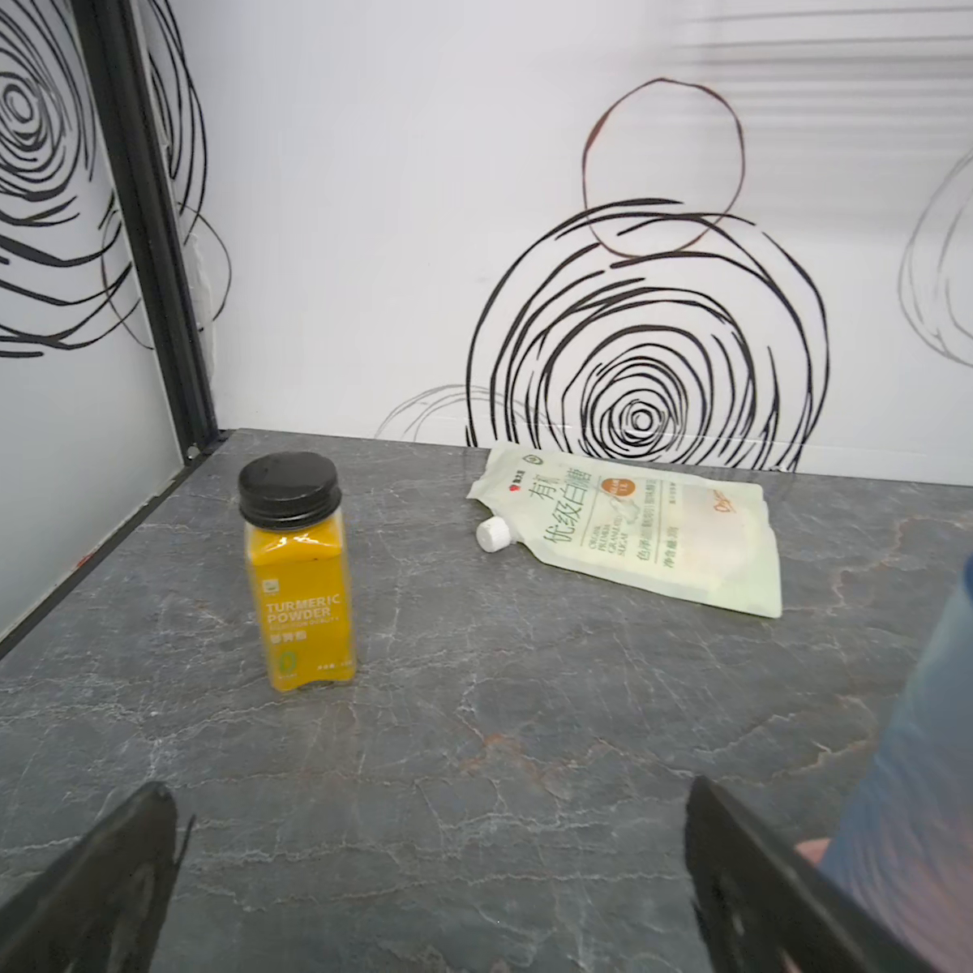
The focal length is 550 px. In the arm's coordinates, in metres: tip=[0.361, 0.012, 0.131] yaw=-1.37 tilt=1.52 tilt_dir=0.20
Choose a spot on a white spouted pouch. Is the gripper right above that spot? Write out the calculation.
White spouted pouch: at (662, 532)
Going straight down, the gripper lands: below the picture
Gap right in the picture ≈ 0.158 m
Gap up in the picture ≈ 0.243 m
Picture right, in the arm's axes = (cos(yaw), sin(yaw)) = (cos(-1.37), sin(-1.37)) = (0.199, -0.980)
Picture up, in the arm's axes = (-sin(yaw), cos(yaw)) = (0.980, 0.199)
Move = gap right * picture right + gap up * picture up = 0.158 * (0.199, -0.980) + 0.243 * (0.980, 0.199) = (0.270, -0.106) m
Goal = tip + move = (0.361, 0.012) + (0.270, -0.106) = (0.631, -0.094) m
Length of the move = sqrt(0.270^2 + (-0.106)^2) = 0.290 m
Lined up (within 0.02 m)? 0.290 >= 0.02, so no
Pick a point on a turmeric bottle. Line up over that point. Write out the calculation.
Turmeric bottle: at (289, 488)
Going straight down, the gripper lands: below the picture
Gap right in the picture ≈ -0.057 m
Gap up in the picture ≈ 0.142 m
Picture right, in the arm's axes = (cos(yaw), sin(yaw)) = (cos(-1.37), sin(-1.37)) = (0.199, -0.980)
Picture up, in the arm's axes = (-sin(yaw), cos(yaw)) = (0.980, 0.199)
Move = gap right * picture right + gap up * picture up = -0.057 * (0.199, -0.980) + 0.142 * (0.980, 0.199) = (0.128, 0.084) m
Goal = tip + move = (0.361, 0.012) + (0.128, 0.084) = (0.489, 0.096) m
Length of the move = sqrt(0.128^2 + 0.084^2) = 0.153 m
Already lined up (within 0.02 m)? 0.153 >= 0.02, so no
